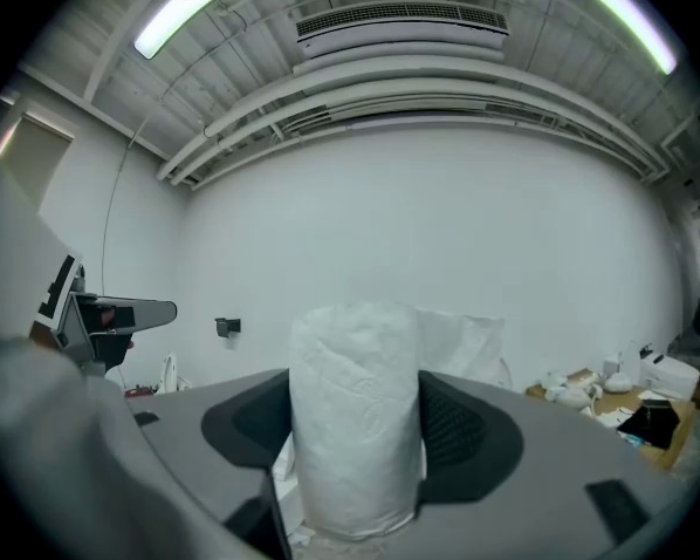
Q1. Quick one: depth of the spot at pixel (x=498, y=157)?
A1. It's about 885 mm away.

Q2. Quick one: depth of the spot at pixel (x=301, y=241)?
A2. It's about 1130 mm away.

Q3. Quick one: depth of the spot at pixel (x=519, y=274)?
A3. It's about 772 mm away.

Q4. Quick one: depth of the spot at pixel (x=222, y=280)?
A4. It's about 1271 mm away.

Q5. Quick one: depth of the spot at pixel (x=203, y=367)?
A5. It's about 1216 mm away.

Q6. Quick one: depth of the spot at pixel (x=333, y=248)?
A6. It's about 1065 mm away.

